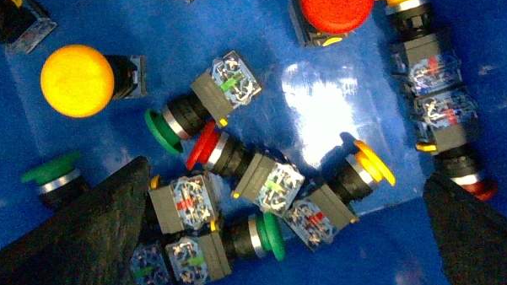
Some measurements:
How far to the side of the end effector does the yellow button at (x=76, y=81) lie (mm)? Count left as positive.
+101
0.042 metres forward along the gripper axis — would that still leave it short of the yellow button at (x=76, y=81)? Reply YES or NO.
YES
